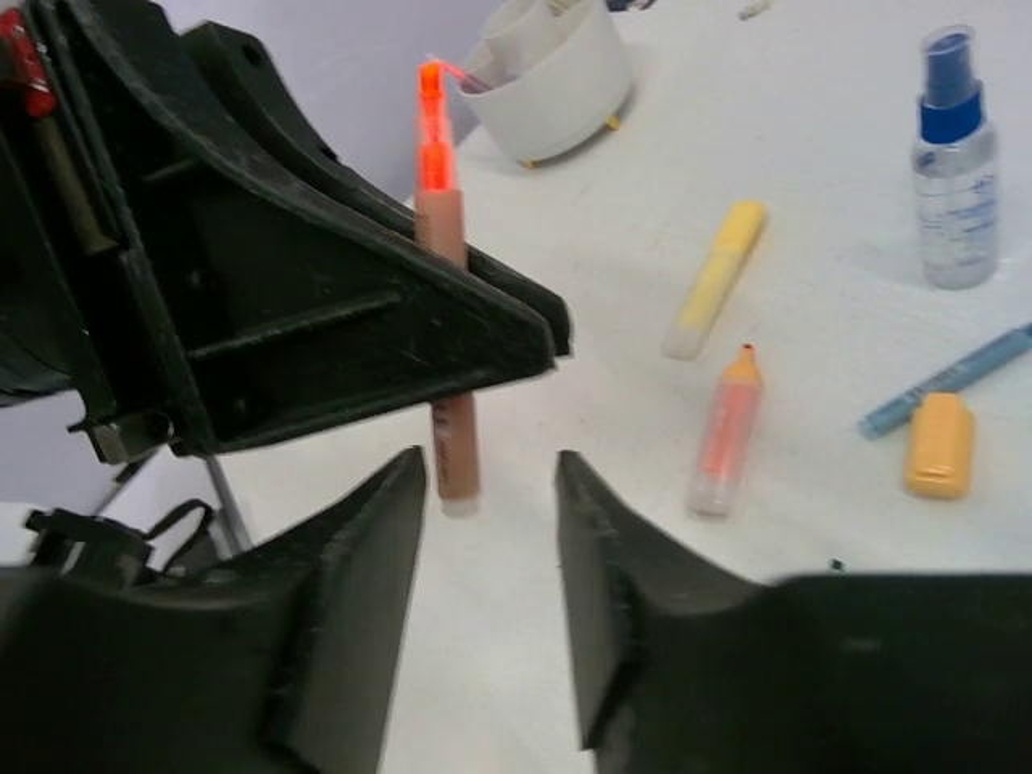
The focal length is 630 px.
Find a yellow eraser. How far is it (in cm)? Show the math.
Position in the image: (940, 455)
Edges: (935, 497), (947, 393)
Span in the image = √((947 − 935)² + (497 − 393)²) = 105 px
True span ≈ 4.7 cm
Depth = focal length × true span ÷ span in the image = 630 × 4.7 ÷ 105 = 28.2 cm
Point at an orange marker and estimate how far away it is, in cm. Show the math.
Position in the image: (739, 391)
Edges: (707, 424), (749, 435)
Span in the image = √((749 − 707)² + (435 − 424)²) = 43 px
True span ≈ 2.2 cm
Depth = focal length × true span ÷ span in the image = 630 × 2.2 ÷ 43 = 32.2 cm
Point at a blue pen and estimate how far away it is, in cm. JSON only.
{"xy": [1002, 350], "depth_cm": 28.5}
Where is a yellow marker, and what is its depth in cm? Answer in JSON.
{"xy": [744, 224], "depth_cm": 40.3}
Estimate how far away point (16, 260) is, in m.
0.143
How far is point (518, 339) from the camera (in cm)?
13.5
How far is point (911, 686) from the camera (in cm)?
3.1
